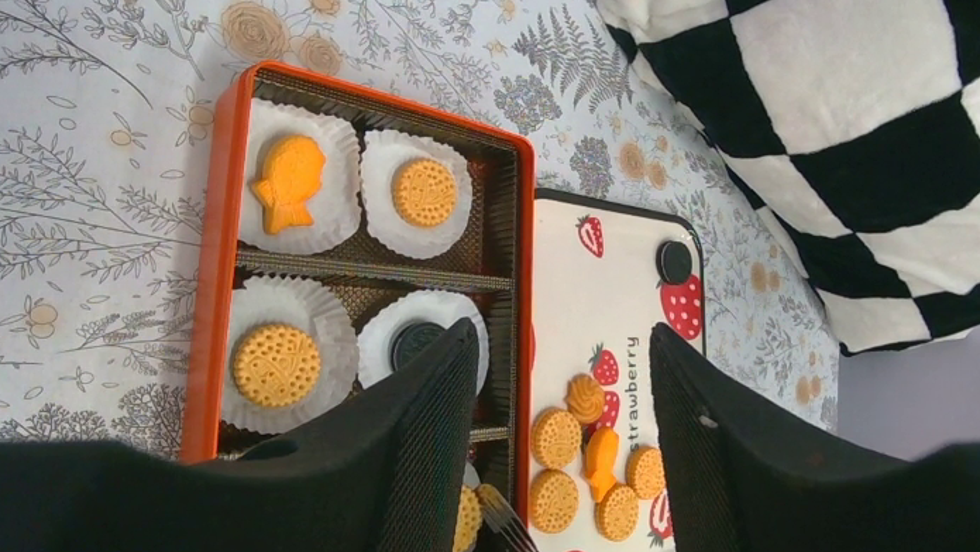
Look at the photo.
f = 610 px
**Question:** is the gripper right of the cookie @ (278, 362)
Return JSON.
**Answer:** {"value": true}

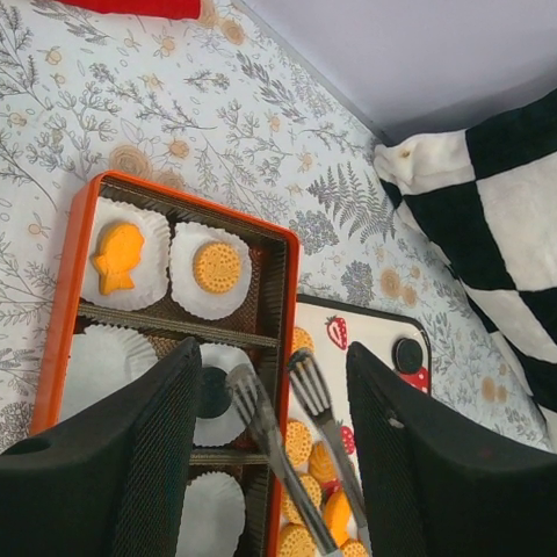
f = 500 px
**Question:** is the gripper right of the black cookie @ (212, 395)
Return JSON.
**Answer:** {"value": true}

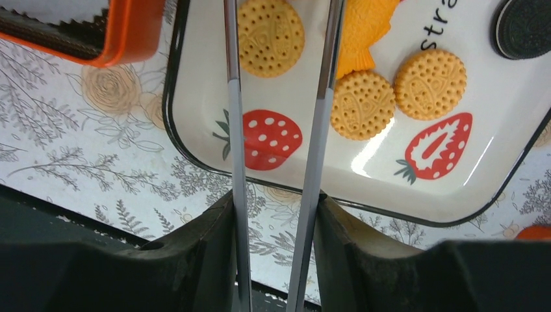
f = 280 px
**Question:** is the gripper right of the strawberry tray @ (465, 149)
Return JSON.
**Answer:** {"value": false}

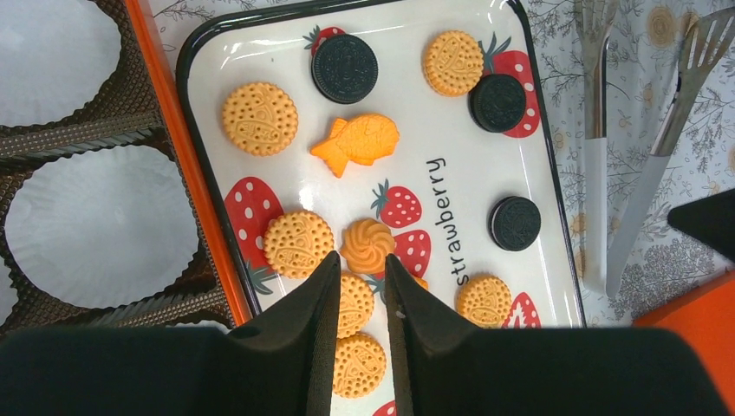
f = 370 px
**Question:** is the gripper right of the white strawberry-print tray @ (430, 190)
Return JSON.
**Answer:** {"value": false}

